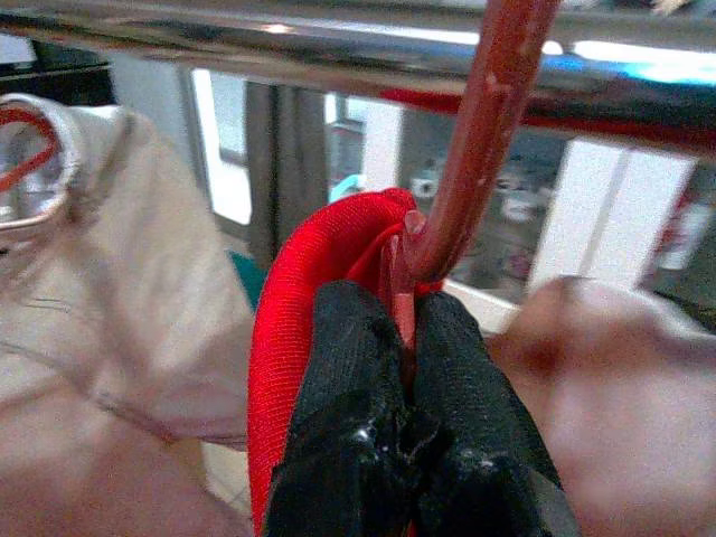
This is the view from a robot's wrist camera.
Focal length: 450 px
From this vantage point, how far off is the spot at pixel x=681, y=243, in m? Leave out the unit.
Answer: 0.504
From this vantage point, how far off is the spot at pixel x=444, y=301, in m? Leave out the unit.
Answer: 0.084
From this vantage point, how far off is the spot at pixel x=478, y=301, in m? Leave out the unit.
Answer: 0.695
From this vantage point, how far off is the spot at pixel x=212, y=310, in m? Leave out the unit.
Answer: 0.426
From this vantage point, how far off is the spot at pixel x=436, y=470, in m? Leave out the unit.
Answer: 0.058
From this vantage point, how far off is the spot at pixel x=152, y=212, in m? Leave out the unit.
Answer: 0.377
